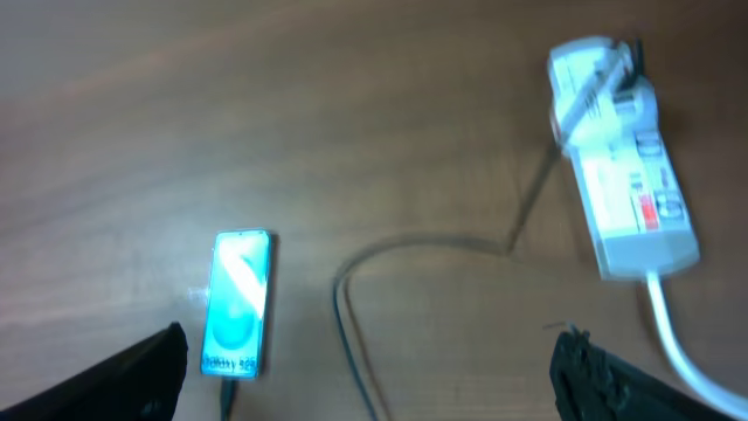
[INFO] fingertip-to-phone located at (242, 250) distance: 34.5 centimetres
